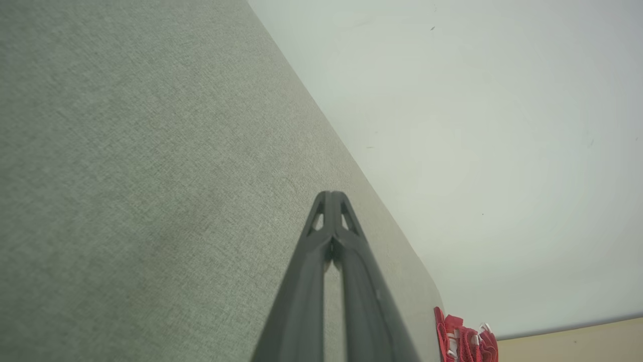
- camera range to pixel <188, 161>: 0.159 m.
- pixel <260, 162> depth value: 0.214 m.
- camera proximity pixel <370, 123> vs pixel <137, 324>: Pixel <137, 324>.
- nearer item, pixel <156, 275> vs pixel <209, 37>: Pixel <156, 275>.
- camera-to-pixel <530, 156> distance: 0.615 m.
